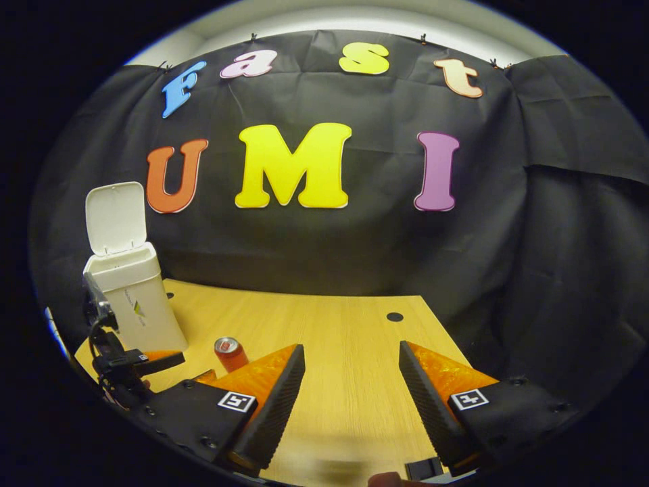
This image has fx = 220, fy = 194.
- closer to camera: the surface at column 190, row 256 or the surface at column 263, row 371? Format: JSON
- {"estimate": "surface at column 263, row 371"}
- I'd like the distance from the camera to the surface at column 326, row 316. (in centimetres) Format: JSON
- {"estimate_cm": 64.3}
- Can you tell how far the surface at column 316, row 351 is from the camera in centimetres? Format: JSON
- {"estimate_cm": 48.5}
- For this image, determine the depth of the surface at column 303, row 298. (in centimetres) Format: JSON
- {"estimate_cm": 75.5}
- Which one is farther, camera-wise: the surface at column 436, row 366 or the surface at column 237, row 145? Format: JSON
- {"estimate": "surface at column 237, row 145"}
